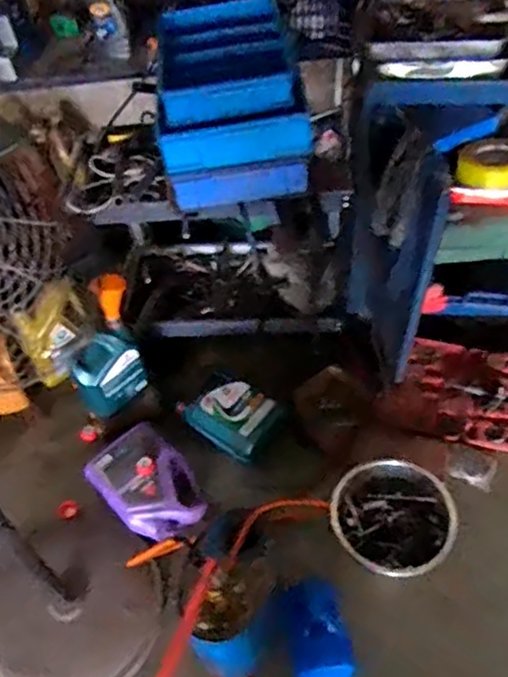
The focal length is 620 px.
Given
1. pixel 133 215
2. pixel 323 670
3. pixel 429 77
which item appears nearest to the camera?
pixel 323 670

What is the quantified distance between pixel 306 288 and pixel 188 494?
2.338 ft

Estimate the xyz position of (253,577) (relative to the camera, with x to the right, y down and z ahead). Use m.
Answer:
(-0.002, 0.446, 1.156)

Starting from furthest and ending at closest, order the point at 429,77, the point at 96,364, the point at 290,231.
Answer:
the point at 290,231 > the point at 96,364 > the point at 429,77

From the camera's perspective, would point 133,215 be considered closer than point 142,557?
No

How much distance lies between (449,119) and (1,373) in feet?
4.18

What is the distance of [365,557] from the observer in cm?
137.7

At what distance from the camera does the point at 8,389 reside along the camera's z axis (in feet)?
5.54

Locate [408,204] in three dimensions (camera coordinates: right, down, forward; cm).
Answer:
(31.1, -27.0, 125.0)

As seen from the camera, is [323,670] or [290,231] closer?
[323,670]

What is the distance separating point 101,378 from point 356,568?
752 millimetres

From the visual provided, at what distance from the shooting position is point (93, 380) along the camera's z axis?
1522 millimetres

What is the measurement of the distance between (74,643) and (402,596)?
729mm

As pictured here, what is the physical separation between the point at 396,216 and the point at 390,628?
2.841 ft

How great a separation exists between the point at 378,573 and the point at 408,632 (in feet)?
0.42

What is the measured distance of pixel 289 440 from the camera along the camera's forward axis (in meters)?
1.65

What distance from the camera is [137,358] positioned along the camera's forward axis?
5.244 ft

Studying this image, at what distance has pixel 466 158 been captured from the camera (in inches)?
52.43

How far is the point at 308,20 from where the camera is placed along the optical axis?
168.0 cm

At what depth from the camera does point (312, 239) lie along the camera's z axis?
177.8 centimetres

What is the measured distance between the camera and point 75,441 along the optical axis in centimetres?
176.0

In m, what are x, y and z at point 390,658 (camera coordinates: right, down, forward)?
(0.283, 0.663, 1.280)

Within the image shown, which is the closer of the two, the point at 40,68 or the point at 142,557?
the point at 142,557
